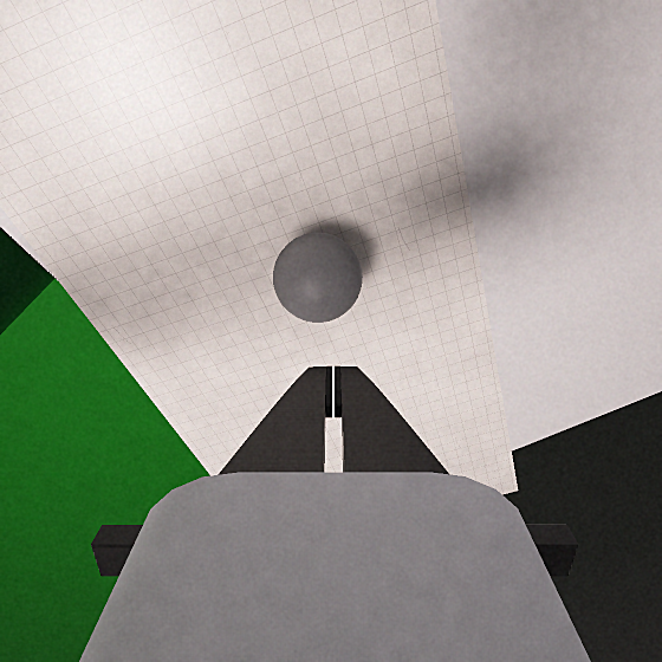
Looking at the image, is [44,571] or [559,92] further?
[44,571]

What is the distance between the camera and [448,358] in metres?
0.367

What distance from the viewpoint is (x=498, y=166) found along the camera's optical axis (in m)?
0.283

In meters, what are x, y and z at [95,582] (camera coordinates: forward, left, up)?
(1.973, 1.031, -1.098)

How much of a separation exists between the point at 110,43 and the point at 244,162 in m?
0.087

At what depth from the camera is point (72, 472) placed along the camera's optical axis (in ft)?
5.169

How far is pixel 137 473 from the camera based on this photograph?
62.95 inches

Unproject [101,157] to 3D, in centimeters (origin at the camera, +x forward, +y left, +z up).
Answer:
(26.6, 13.6, 10.2)

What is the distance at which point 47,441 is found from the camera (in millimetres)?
1486

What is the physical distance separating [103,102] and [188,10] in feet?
0.223

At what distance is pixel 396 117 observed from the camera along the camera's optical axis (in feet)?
0.865

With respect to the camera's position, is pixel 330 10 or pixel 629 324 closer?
pixel 330 10

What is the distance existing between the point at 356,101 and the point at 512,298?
181mm

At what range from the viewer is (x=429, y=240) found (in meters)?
0.308

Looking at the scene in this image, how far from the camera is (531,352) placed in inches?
14.53

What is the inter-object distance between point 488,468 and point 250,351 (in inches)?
10.58

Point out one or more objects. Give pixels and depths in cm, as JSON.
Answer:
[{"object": "ball", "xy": [317, 277], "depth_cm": 25.9}]

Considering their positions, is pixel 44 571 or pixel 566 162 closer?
pixel 566 162
